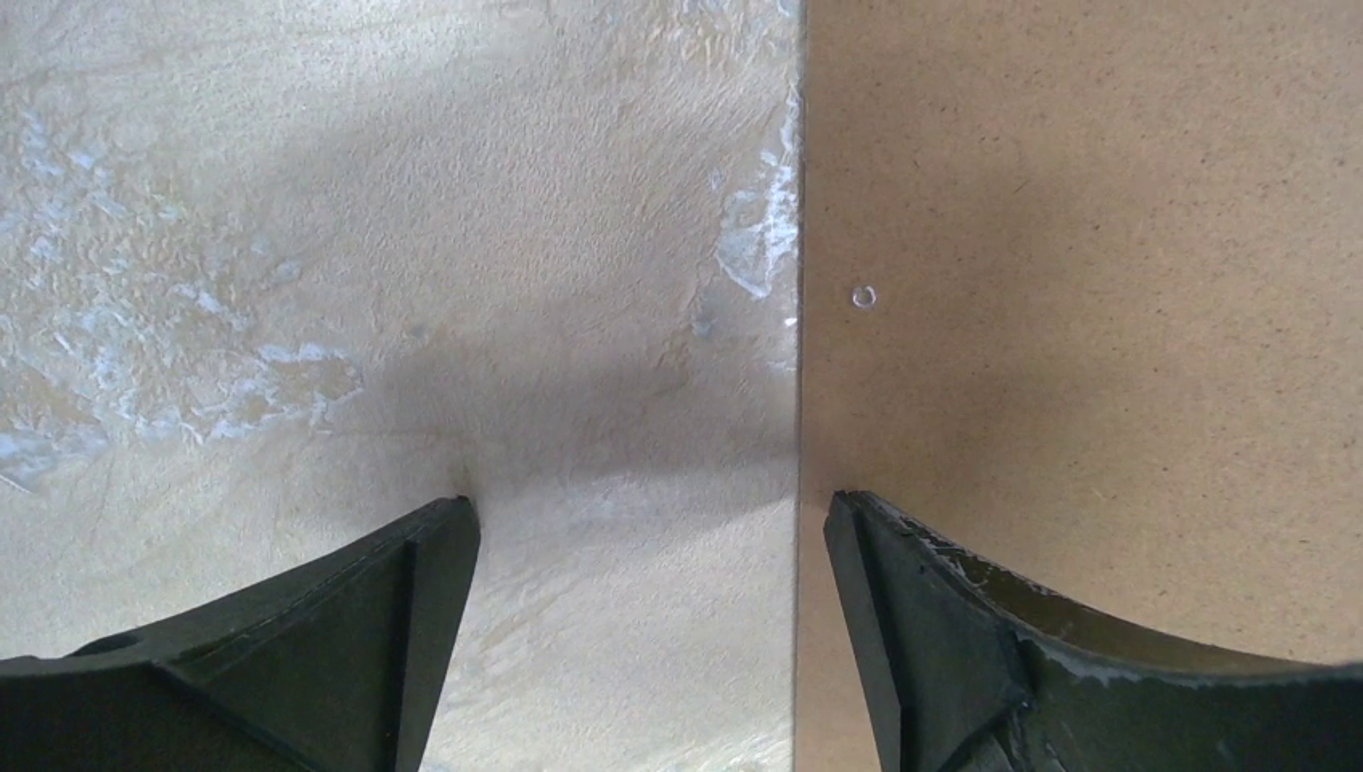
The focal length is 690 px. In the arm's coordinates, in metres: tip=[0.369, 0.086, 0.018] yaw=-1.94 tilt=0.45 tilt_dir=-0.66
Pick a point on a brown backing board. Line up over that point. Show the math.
Brown backing board: pixel (1085, 160)
Going straight down, the gripper lands at: (652, 489)
Offset right in the image ≈ 0.088 m
Offset up in the image ≈ 0.071 m
Image right, in the arm's axes = (cos(yaw), sin(yaw)) = (cos(-1.94), sin(-1.94)) = (-0.361, -0.933)
Image up, in the arm's axes = (-sin(yaw), cos(yaw)) = (0.933, -0.361)
Move = offset right × image right + offset up × image up = 0.088 × (-0.361, -0.933) + 0.071 × (0.933, -0.361) = (0.034, -0.108) m
Target = tip + move = (0.369, 0.086) + (0.034, -0.108) = (0.403, -0.022) m
Length of the move = √(0.034² + (-0.108)²) = 0.113 m
Lined up to begin with (within 0.02 m)? 0.113 ≥ 0.02, so no
